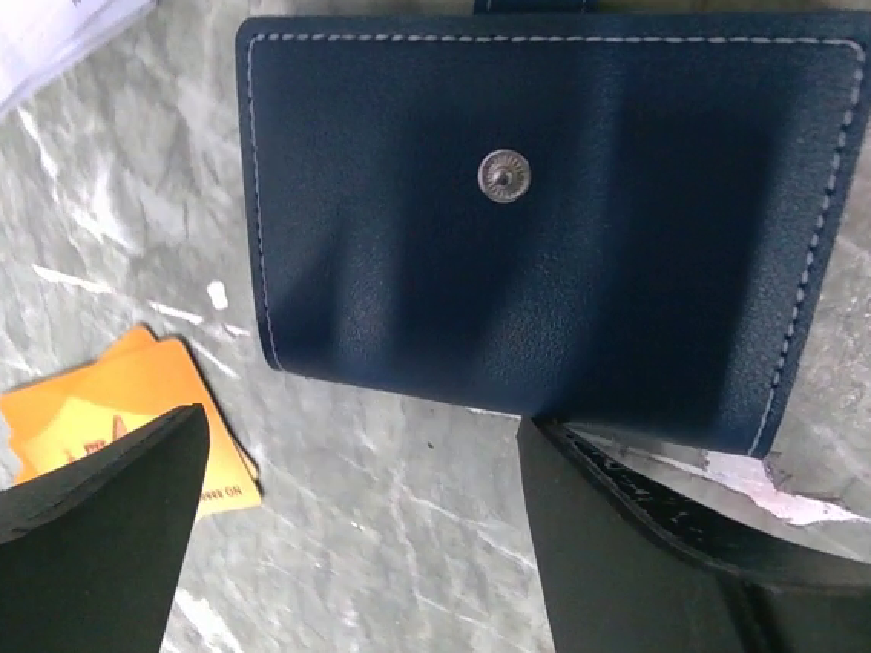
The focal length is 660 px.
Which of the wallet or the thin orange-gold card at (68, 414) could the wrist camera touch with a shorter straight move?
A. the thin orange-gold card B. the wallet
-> B
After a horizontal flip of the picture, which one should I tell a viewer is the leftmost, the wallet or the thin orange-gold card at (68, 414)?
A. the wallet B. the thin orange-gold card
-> A
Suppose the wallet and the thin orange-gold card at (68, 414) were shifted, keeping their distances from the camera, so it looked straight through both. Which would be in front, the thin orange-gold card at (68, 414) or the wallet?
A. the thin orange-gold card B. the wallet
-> B
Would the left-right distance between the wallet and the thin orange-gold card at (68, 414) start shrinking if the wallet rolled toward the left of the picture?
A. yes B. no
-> A
